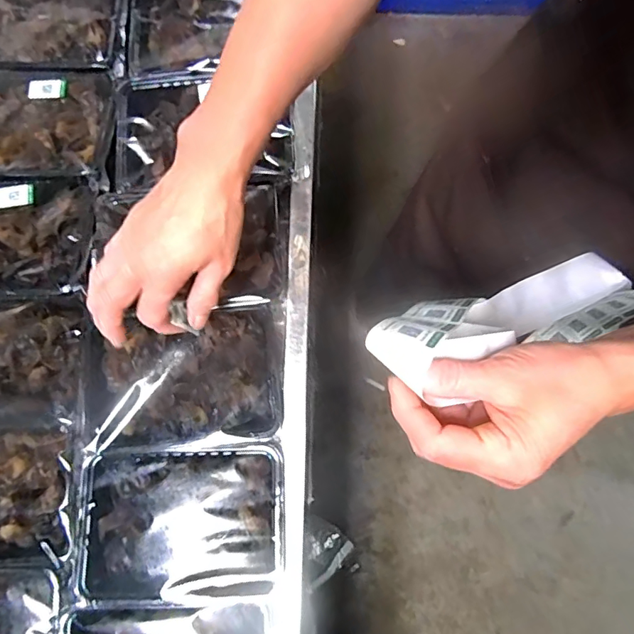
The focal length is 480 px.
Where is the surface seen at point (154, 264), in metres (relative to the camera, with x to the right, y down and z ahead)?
(-0.113, -0.037, 0.334)

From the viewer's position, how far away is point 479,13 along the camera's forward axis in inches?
52.66

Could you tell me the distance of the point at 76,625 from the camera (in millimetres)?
383

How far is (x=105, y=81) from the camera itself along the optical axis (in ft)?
1.616

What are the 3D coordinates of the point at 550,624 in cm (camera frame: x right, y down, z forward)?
(57.0, 75.1, 117.0)

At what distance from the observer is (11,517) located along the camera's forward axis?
0.411 meters

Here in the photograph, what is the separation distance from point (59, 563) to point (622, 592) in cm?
131.7

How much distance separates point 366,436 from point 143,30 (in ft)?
3.320

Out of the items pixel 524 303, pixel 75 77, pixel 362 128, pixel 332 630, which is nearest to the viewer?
pixel 524 303

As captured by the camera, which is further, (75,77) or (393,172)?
(393,172)

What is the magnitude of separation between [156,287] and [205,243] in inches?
1.89

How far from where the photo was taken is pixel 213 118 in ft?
1.070

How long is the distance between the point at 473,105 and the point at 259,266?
1.225 m

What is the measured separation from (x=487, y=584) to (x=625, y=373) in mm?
1099

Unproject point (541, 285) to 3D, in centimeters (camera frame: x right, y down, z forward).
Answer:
(17.0, -2.4, 36.3)

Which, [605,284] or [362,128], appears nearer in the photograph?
[605,284]

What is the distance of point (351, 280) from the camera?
4.438 feet

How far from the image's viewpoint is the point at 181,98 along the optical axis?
19.05 inches

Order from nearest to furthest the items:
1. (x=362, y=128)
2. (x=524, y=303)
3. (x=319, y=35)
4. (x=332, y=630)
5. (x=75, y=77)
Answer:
1. (x=319, y=35)
2. (x=524, y=303)
3. (x=75, y=77)
4. (x=332, y=630)
5. (x=362, y=128)

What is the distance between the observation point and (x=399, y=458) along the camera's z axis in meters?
1.179

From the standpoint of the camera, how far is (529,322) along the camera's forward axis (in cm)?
35.9

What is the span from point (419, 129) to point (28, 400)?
1.279m

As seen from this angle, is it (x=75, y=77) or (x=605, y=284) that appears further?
(x=75, y=77)
